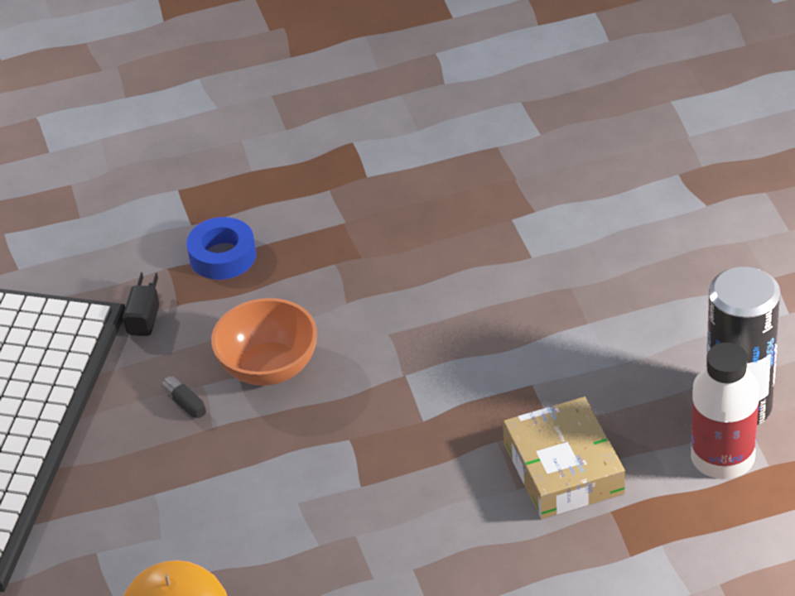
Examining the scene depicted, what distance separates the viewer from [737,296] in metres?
1.780

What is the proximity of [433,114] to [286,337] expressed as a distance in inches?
12.10

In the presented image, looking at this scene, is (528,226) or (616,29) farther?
(616,29)

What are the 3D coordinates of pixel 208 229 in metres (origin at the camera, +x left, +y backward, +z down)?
(0.162, -2.040, -0.059)

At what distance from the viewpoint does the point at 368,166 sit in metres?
2.113

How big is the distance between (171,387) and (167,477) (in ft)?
0.284

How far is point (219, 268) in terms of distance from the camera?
2014 mm

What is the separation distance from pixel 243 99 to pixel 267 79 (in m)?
0.034

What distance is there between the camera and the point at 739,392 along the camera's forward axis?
5.818ft

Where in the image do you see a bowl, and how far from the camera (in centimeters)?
[264, 340], 196.1 centimeters

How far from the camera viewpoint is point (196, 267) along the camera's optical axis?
6.643ft

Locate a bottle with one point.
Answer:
[725,414]

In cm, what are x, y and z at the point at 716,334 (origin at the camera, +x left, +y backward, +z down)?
(-24.2, -180.0, 2.8)

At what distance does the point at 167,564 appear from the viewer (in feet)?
5.635

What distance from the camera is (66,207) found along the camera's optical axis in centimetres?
210.1

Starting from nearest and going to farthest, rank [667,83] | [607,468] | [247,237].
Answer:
[607,468] < [247,237] < [667,83]

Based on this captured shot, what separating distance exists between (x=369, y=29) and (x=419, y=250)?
0.308m

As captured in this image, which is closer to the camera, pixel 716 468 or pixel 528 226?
pixel 716 468

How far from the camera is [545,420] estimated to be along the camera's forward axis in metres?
1.846
